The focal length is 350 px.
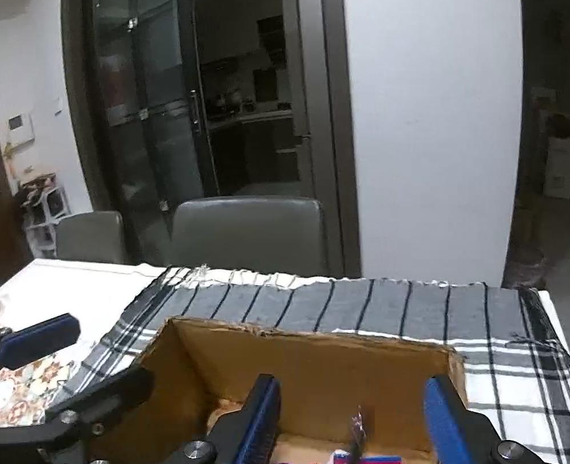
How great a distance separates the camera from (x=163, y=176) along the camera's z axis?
177.2 cm

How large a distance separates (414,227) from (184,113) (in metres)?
1.15

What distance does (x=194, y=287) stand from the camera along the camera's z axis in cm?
63.1

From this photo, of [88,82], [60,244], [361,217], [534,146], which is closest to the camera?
[60,244]

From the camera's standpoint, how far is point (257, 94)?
3.72 metres

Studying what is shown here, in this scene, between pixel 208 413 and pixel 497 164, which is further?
pixel 497 164

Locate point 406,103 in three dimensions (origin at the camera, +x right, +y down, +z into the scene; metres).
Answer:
(0.388, -0.448, 1.098)

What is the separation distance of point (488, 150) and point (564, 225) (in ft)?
5.75

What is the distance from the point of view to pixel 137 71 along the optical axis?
155.5cm

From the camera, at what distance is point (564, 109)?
2.32 m

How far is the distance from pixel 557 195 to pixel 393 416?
3.32 metres

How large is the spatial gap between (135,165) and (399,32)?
1.46 m

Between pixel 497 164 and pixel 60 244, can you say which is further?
pixel 497 164

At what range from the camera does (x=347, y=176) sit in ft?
4.28

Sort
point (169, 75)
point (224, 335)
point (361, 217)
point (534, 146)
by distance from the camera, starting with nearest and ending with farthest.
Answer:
point (224, 335), point (361, 217), point (169, 75), point (534, 146)

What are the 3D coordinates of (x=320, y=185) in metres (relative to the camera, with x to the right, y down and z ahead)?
(0.152, -0.202, 1.533)

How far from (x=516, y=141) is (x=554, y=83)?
2.36 m

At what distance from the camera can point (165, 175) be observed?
1765 millimetres

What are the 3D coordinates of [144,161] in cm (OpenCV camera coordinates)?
(-76.4, -39.5, 177.9)

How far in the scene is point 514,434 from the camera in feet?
0.82

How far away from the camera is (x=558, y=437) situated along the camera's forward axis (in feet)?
0.74

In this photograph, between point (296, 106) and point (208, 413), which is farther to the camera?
point (296, 106)

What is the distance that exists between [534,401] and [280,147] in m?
3.33
